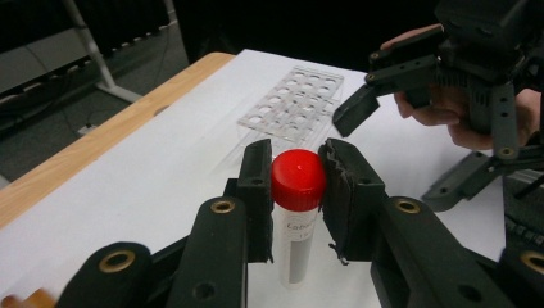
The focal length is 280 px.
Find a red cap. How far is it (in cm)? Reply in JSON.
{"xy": [299, 182], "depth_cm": 8.8}
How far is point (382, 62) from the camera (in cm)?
23.2
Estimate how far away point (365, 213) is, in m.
0.075
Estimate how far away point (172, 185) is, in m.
0.359
